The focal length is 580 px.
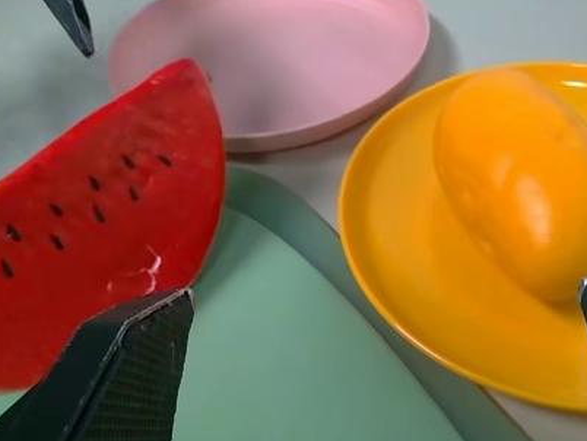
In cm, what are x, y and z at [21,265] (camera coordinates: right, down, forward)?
(-9.5, 1.6, 20.7)

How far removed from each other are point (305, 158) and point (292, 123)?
27mm

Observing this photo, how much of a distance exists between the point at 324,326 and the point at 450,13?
10.35 inches

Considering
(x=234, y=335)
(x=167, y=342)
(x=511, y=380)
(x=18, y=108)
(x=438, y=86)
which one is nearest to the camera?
(x=167, y=342)

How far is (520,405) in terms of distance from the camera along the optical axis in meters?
0.196

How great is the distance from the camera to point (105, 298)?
226mm

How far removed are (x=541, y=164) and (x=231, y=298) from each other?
0.136 m

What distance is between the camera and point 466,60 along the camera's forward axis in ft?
1.158

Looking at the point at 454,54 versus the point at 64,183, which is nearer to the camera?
the point at 64,183

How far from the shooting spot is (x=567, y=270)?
20.2 centimetres

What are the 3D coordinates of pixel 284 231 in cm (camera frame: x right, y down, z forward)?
(-0.4, 0.5, 27.0)

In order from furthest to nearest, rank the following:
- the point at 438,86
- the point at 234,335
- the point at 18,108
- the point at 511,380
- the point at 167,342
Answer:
the point at 18,108 → the point at 438,86 → the point at 234,335 → the point at 511,380 → the point at 167,342

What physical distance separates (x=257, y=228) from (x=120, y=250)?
0.222 ft

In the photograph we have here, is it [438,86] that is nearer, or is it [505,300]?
[505,300]

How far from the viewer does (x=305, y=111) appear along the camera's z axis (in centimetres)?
32.6

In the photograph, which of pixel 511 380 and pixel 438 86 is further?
pixel 438 86

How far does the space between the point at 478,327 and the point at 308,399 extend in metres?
0.070

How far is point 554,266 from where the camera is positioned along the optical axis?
0.202m

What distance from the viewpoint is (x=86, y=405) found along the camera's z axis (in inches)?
2.52

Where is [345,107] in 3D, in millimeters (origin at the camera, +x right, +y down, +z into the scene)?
(29, -62, 322)

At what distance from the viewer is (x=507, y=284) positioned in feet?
0.742

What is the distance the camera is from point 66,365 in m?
0.070

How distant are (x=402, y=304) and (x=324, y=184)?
3.38 inches
